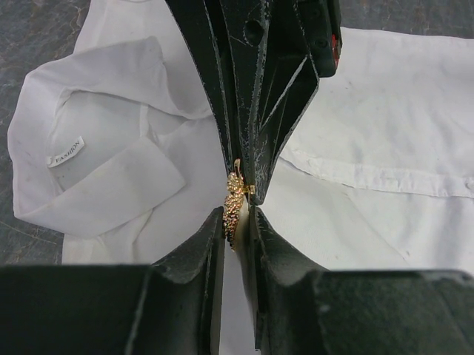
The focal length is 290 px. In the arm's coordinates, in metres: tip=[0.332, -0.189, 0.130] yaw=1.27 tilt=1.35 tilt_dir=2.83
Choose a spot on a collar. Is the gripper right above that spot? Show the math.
Collar: pixel (138, 177)
Going straight down, the gripper lands at: (238, 214)
Error right in the picture ≈ -0.083 m
Error up in the picture ≈ 0.062 m
Picture right, in the arm's axes = (cos(yaw), sin(yaw)) = (cos(1.27), sin(1.27)) = (0.296, 0.955)
Picture up, in the arm's axes = (-sin(yaw), cos(yaw)) = (-0.955, 0.296)
Move = error right × picture right + error up × picture up = -0.083 × (0.296, 0.955) + 0.062 × (-0.955, 0.296) = (-0.084, -0.061) m
New position = tip + move = (0.332, -0.189) + (-0.084, -0.061) = (0.248, -0.250) m
Length of the move = √((-0.084)² + (-0.061)²) = 0.104 m
Lined up (within 0.02 m)? 0.104 ≥ 0.02, so no
